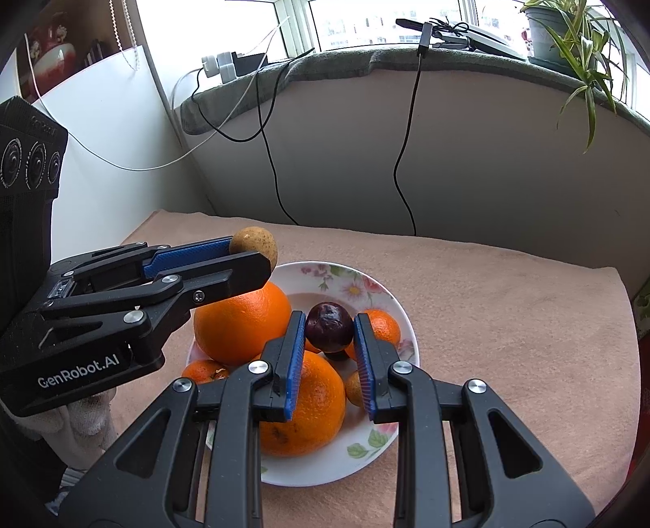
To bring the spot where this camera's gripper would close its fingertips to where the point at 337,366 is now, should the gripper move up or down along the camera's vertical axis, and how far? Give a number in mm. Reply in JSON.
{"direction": "down", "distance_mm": 44}

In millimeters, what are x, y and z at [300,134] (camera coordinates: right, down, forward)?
(-41, -193, 363)

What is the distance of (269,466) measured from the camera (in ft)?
0.372

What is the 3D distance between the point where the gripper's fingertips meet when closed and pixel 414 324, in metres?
0.097

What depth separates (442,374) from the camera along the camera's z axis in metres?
0.157

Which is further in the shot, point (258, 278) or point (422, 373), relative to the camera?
point (258, 278)

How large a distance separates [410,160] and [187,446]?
1.237 ft

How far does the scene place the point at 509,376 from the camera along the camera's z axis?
13.8 cm

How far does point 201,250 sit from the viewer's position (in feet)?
0.412

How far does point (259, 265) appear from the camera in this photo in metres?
0.113

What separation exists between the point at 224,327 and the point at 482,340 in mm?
194

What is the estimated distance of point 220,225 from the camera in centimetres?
35.4

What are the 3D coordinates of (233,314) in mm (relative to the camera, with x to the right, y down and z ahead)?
(-59, 37, 149)

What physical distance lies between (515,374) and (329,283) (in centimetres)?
17.7

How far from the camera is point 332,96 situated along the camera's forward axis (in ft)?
0.989

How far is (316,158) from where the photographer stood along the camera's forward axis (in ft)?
1.262

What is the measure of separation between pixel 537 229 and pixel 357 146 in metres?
0.329

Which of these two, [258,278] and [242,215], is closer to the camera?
[258,278]

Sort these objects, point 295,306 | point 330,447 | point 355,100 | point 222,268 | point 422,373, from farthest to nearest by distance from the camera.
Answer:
point 355,100 → point 295,306 → point 330,447 → point 222,268 → point 422,373

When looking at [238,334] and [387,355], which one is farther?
[238,334]

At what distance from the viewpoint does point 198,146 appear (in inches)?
18.59

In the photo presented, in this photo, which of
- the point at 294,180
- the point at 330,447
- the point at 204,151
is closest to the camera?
the point at 330,447

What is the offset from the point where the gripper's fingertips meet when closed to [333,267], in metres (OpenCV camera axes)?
(0.005, -0.028, 0.083)

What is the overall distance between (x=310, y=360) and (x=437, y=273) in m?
0.148

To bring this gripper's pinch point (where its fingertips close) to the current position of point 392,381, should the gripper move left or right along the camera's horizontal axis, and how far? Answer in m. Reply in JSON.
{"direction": "right", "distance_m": 0.021}

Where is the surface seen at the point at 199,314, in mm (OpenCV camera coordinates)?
(-88, 40, 155)

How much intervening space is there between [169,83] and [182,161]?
20.5cm
